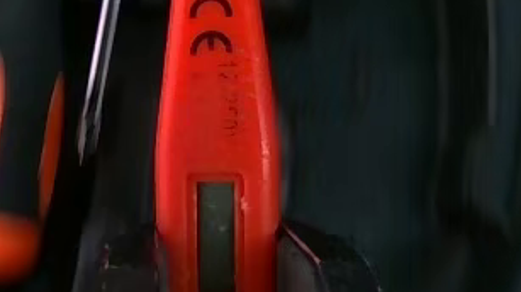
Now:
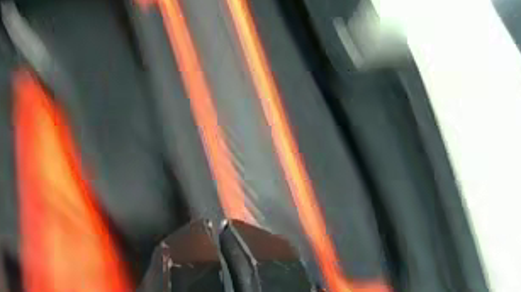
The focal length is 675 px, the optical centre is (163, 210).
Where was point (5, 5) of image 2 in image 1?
out of view
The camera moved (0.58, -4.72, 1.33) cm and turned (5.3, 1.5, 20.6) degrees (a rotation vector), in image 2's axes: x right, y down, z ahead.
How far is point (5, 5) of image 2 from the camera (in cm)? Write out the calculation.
Same point in image 1: out of view, so can't triangulate
Depth by eye: about 16.7 cm
